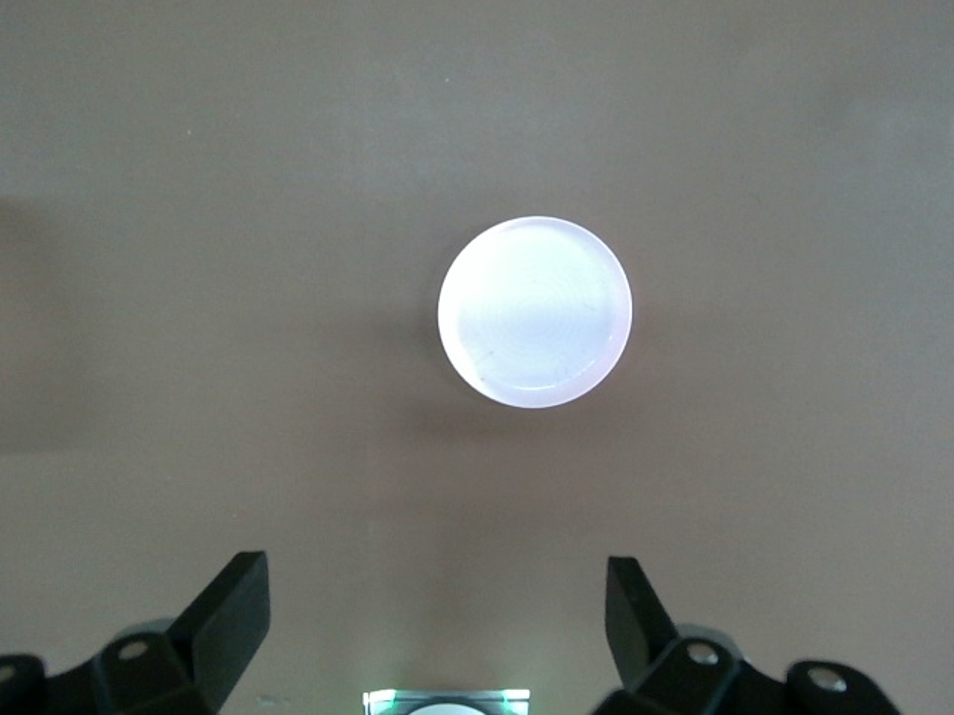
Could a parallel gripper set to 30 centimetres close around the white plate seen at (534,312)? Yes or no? Yes.
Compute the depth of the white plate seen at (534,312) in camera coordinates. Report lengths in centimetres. 56 centimetres.
